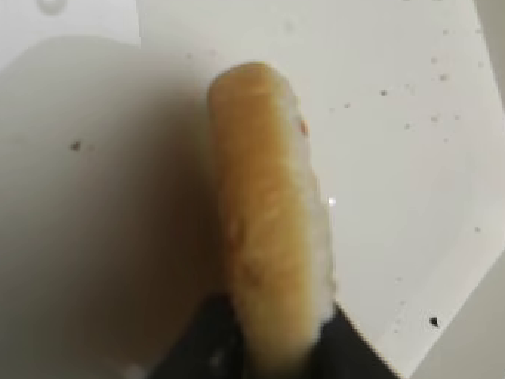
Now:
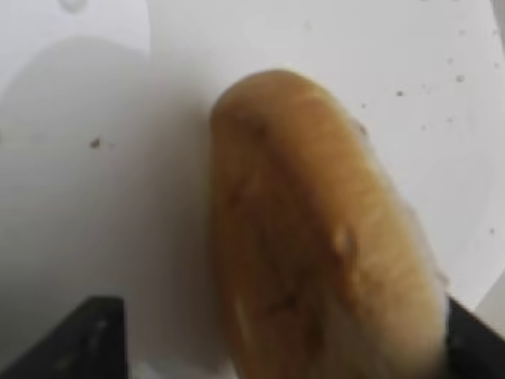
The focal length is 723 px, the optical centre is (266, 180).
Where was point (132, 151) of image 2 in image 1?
[114, 153]
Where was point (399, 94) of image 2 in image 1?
[382, 93]
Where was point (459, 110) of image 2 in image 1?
[444, 109]
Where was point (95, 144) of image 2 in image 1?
[76, 146]
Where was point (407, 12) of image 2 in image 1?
[390, 12]
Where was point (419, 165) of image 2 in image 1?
[404, 164]
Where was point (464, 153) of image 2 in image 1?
[449, 152]
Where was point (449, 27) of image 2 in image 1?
[432, 26]
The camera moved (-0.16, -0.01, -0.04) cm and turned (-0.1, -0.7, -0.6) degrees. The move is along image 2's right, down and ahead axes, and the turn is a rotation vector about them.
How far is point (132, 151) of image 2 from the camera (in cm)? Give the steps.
In image 1: (114, 153)
Lens distortion: small
Without the rotation = (114, 153) rotated by (0.1, 0.7, 0.6) degrees = (123, 150)
Parallax in x = 123 − 132 = -9 px, too small to triangulate
Depth by eye ≈ 15.2 cm
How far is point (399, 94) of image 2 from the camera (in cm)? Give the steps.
In image 1: (382, 93)
Lens distortion: small
Without the rotation = (382, 93) rotated by (0.1, 0.7, 0.6) degrees = (392, 93)
Parallax in x = 392 − 399 = -7 px, too small to triangulate
Depth by eye ≈ 20.4 cm
